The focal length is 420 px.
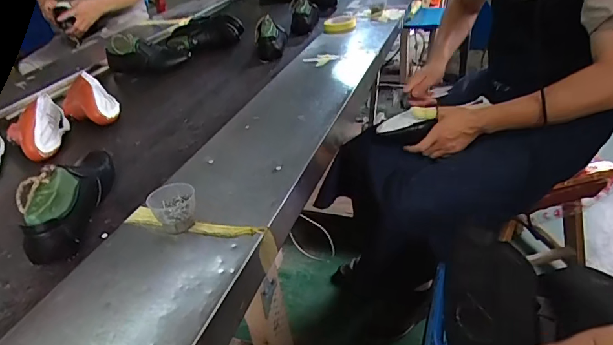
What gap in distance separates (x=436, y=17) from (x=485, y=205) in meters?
0.941

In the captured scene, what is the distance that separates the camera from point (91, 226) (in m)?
0.692

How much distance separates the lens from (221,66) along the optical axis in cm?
130.9

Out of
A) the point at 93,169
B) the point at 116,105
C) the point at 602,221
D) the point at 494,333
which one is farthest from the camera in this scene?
the point at 602,221

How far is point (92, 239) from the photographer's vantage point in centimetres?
66.1

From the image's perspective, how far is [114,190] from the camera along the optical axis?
782mm

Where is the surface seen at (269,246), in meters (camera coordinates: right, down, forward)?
(-0.050, 0.099, 0.566)

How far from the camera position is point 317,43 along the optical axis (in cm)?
131.4

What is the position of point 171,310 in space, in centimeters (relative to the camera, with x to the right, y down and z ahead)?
(-15.4, 15.6, 47.8)

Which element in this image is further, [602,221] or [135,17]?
[135,17]

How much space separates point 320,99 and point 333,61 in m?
0.241

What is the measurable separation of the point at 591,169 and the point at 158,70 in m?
1.252

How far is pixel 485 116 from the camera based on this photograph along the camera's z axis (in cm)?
88.7

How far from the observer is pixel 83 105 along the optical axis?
100.2cm

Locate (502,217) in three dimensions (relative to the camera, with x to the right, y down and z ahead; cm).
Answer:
(45.3, 10.4, 97.3)

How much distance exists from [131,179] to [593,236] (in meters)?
1.455

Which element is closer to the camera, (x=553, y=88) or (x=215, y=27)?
(x=553, y=88)

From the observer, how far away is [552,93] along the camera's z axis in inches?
31.88

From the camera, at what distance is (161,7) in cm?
221.1

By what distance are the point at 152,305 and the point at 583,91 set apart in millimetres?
824

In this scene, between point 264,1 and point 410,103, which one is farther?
point 264,1

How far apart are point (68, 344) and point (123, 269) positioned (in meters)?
0.108

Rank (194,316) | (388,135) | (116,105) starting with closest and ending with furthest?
(194,316) → (388,135) → (116,105)
